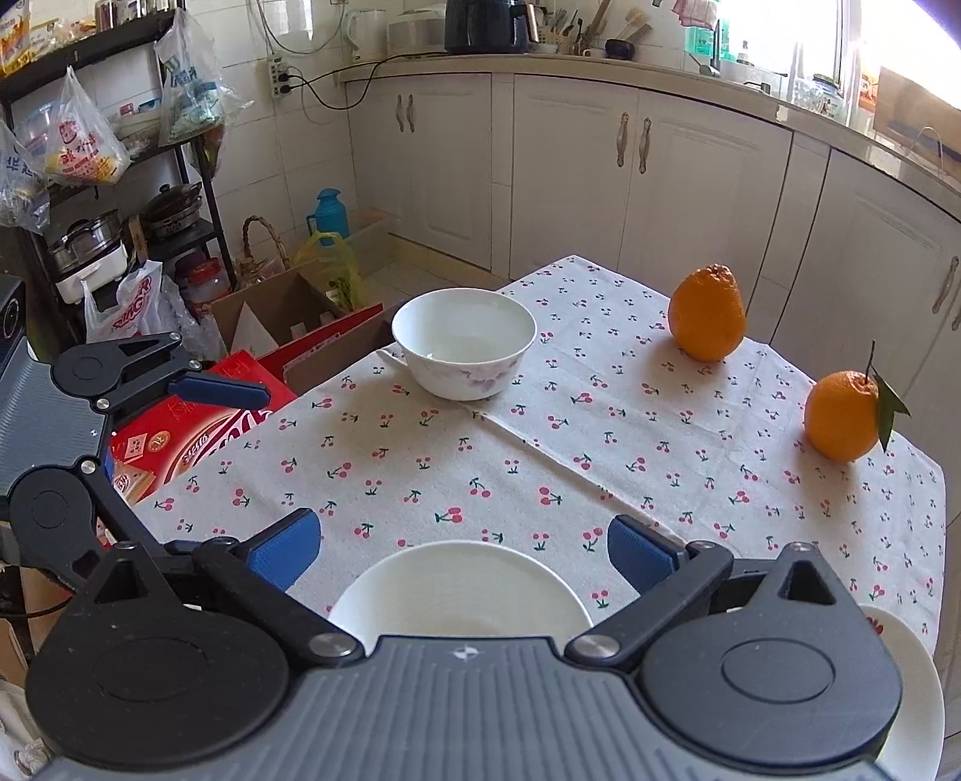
Looking at the gripper camera image, is the small bowl at [465, 340] narrower than 20 centimeters?
=> Yes.
For a robot that picked up the small bowl at [465, 340], which way would it carry it to reach the red box at [158, 446], left or right in the frame?
=> left
